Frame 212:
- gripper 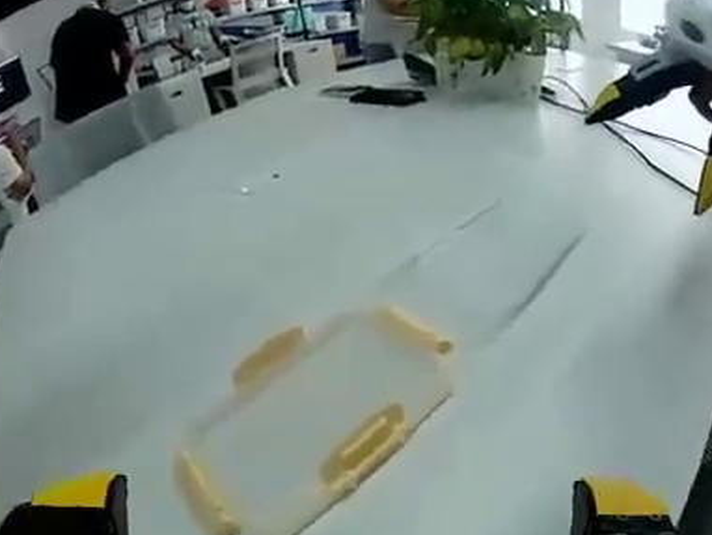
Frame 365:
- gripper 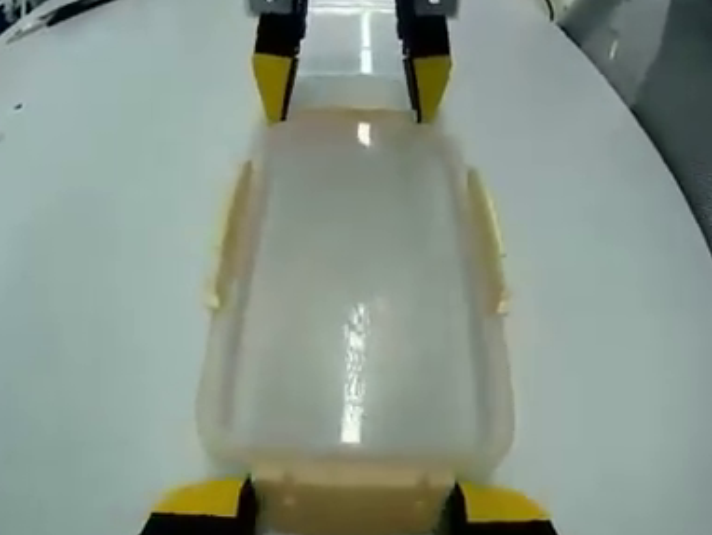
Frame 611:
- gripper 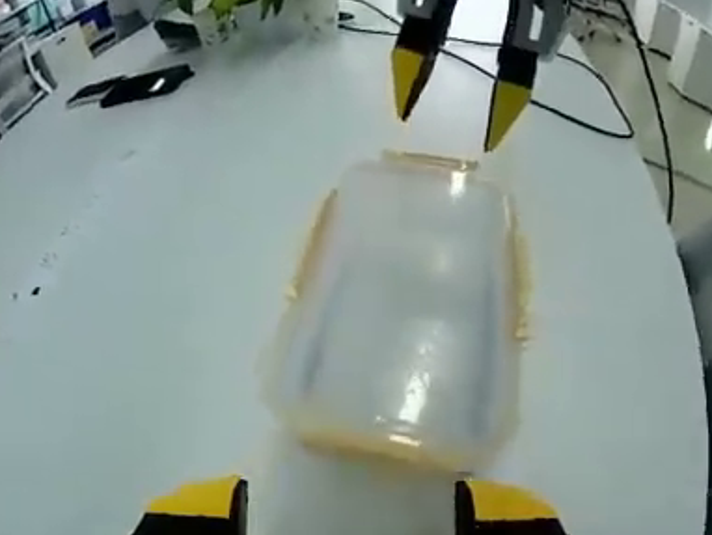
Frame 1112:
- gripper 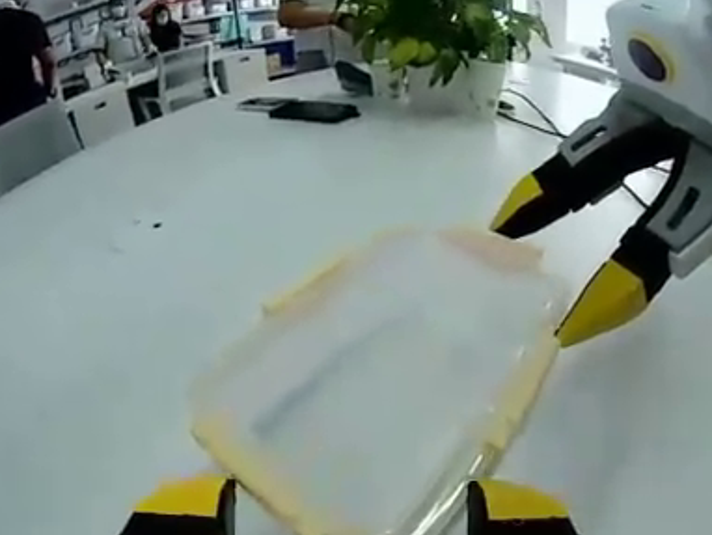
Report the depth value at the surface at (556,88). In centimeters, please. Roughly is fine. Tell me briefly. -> Depth: 107 cm.
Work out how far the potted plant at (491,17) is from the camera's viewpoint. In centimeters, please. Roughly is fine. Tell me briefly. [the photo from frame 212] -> 66 cm from the camera.
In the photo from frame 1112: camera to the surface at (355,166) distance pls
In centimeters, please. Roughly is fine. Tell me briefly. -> Roughly 48 cm from the viewpoint.
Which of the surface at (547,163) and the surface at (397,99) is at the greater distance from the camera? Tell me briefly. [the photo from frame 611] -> That would be the surface at (547,163).
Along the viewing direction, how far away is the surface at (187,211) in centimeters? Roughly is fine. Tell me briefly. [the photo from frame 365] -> It's about 18 cm away.
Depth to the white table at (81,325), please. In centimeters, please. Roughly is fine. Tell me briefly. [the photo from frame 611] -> About 26 cm from the camera.
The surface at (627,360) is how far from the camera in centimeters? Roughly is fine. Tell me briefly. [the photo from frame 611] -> 22 cm from the camera.
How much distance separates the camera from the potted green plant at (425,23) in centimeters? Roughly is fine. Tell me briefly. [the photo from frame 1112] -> Somewhere near 58 cm.
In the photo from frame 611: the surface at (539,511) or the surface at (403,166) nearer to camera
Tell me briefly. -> The surface at (539,511) is in front.
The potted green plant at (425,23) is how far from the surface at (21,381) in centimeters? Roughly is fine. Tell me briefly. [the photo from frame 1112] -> I get 74 cm.
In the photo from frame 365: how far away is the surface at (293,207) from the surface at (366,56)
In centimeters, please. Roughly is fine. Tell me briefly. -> Best guess: 17 cm.
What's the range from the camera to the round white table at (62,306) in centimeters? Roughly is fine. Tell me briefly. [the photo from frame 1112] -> That's 29 cm.
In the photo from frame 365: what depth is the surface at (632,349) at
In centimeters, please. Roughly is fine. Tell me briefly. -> It's 15 cm away.
